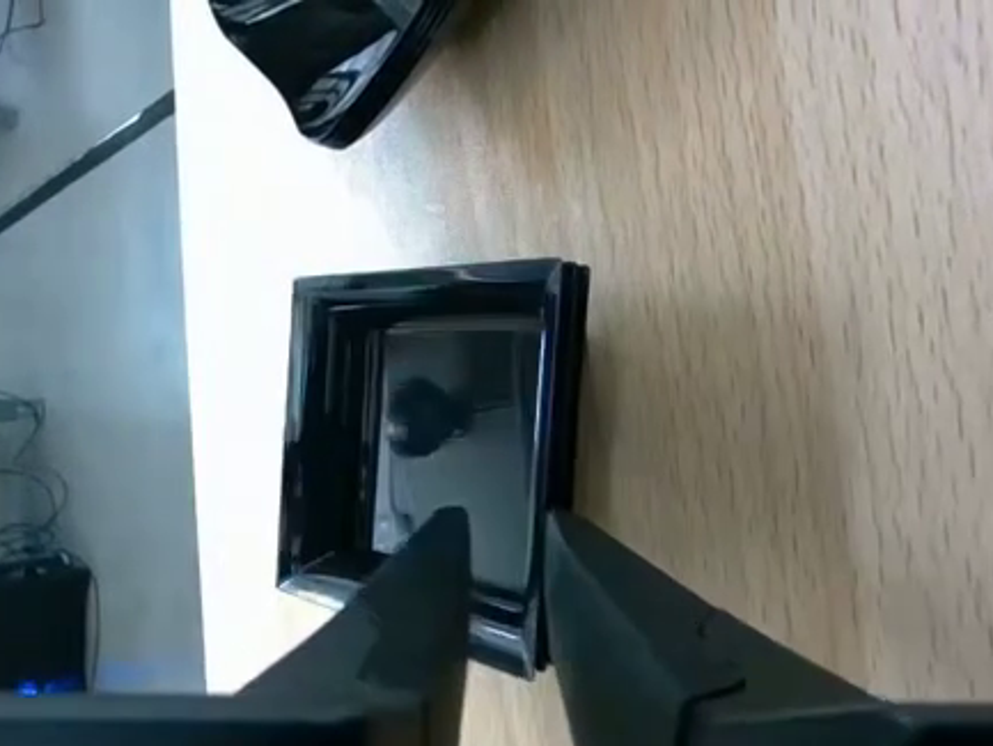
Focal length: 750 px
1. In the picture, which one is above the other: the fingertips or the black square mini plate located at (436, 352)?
the black square mini plate located at (436, 352)
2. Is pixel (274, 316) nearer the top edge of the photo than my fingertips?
yes
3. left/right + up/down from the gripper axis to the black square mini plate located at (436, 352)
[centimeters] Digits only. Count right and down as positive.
-1.2, -2.3
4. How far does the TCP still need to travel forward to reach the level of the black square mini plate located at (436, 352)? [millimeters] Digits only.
26
